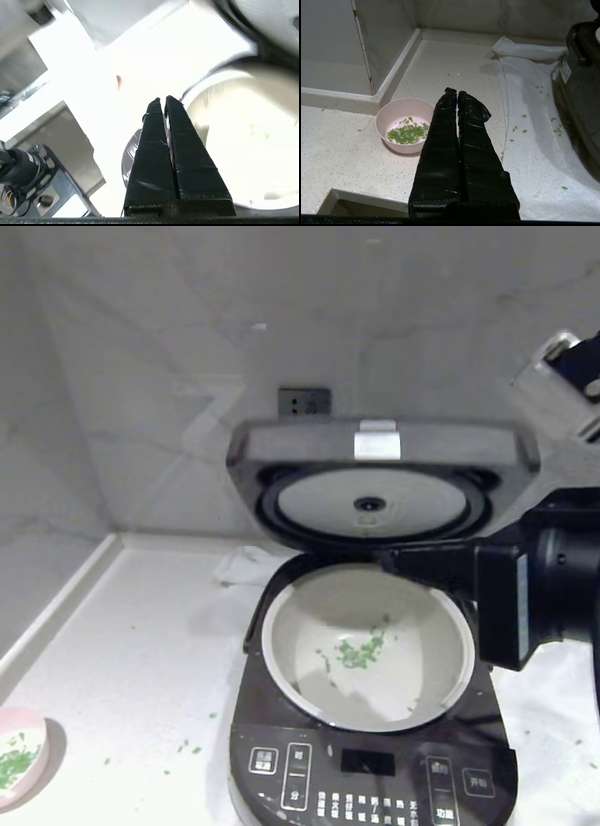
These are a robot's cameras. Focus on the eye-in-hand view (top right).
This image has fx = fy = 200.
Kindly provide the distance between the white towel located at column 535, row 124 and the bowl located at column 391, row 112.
~303mm
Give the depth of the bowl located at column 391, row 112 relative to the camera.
~405mm
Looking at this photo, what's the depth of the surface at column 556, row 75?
~578mm
